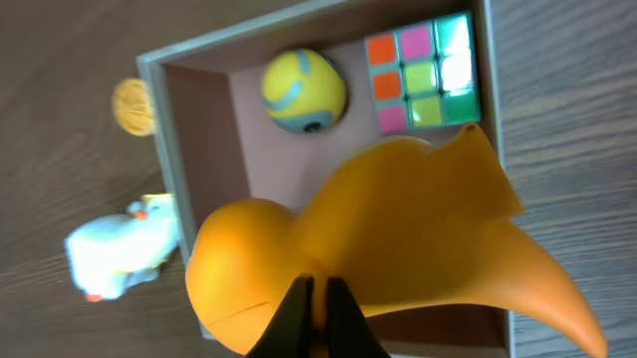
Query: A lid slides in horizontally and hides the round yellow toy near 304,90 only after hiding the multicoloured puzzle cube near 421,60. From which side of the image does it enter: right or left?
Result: Right.
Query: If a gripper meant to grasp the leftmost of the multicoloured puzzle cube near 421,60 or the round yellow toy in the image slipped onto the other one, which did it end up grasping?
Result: The multicoloured puzzle cube.
